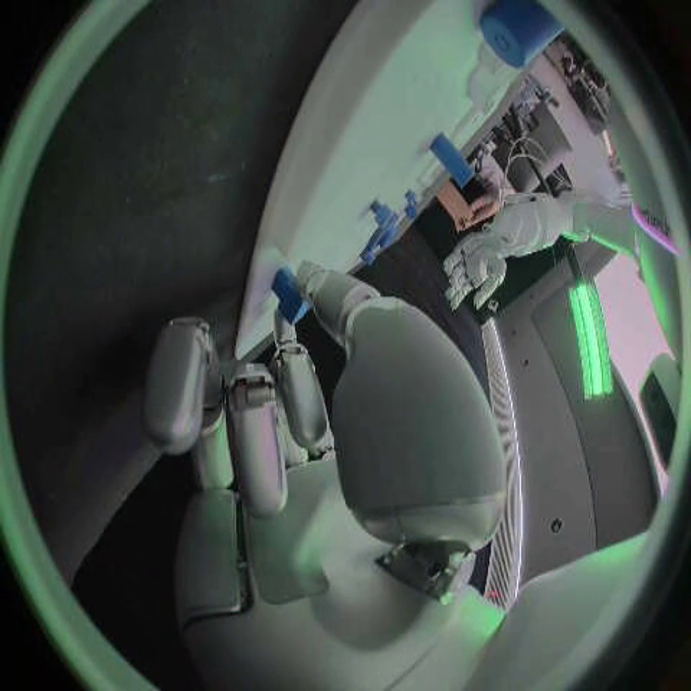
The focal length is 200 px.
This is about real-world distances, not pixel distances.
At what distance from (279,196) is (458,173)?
13.7 cm

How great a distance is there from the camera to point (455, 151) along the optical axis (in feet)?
0.337

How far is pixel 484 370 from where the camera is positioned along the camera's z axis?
1.952 m

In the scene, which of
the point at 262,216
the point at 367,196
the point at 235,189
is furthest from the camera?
the point at 367,196

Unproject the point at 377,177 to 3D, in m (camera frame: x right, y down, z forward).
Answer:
(0.023, -0.081, 0.099)

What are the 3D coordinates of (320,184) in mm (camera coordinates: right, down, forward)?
(-8, -50, 66)

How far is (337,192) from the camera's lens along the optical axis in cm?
8.0

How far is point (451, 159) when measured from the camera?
0.357 ft

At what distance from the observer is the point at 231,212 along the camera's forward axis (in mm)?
65

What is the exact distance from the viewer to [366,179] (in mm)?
90

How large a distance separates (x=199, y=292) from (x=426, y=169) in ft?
0.855

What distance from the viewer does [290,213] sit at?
7.5 cm

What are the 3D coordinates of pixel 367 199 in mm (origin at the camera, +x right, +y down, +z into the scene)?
(19, -79, 116)

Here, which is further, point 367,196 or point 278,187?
point 367,196

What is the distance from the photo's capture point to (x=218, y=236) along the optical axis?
0.068m

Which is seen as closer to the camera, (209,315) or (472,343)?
(209,315)

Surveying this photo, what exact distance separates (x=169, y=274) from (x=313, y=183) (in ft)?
0.209

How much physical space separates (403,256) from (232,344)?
168.9 centimetres

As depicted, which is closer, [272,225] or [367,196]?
[272,225]

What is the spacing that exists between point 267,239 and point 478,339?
293.8 cm

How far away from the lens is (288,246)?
8.4 cm

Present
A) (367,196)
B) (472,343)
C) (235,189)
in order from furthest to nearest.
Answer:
1. (472,343)
2. (367,196)
3. (235,189)

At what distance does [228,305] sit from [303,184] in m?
0.076
